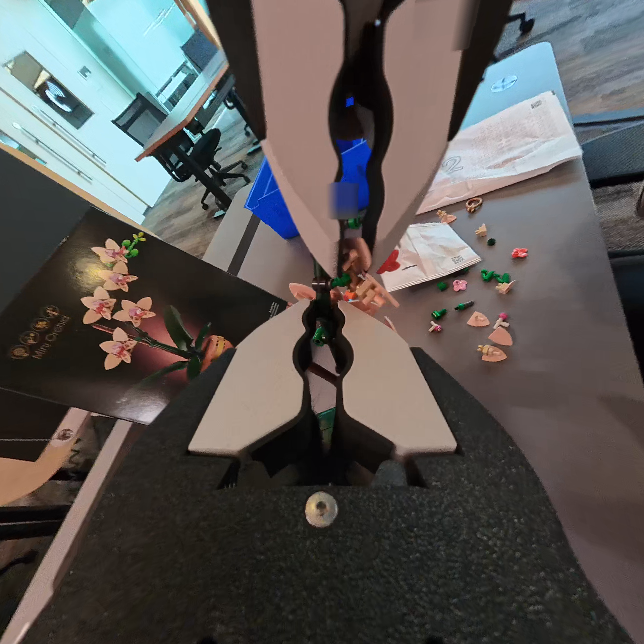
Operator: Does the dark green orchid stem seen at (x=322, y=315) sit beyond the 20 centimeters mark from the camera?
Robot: no
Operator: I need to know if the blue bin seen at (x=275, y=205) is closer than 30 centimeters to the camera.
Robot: no
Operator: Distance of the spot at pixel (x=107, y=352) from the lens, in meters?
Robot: 0.265 meters
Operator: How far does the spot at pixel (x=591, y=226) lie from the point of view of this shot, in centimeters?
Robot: 26.9 centimeters
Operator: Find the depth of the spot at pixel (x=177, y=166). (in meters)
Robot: 2.667 meters
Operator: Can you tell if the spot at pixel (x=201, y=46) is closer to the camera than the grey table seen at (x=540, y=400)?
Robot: no
